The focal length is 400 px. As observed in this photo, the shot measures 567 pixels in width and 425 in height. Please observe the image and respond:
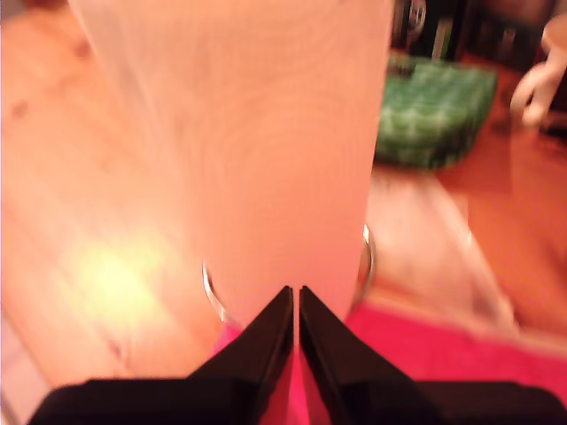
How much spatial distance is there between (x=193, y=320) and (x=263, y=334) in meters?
0.212

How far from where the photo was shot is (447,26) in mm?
413

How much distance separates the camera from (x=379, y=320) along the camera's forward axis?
28.1 cm

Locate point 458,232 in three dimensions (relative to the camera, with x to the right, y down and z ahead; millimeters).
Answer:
(135, 14, 321)

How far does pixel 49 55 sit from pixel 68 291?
402mm

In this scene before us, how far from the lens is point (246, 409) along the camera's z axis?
0.207ft

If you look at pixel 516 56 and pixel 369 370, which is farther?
pixel 516 56

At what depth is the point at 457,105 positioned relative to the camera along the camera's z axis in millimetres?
335

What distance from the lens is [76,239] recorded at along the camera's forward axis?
35.0 centimetres

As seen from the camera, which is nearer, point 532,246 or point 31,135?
point 532,246

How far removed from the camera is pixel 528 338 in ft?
0.869

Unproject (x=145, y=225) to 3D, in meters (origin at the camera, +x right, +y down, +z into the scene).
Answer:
(-0.126, 0.009, 0.353)

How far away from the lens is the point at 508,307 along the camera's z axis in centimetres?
28.0

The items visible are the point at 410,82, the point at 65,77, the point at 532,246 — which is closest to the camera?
the point at 532,246

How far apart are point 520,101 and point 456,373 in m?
0.237

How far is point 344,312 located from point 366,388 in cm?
20.9

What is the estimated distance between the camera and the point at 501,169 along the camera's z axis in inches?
14.16
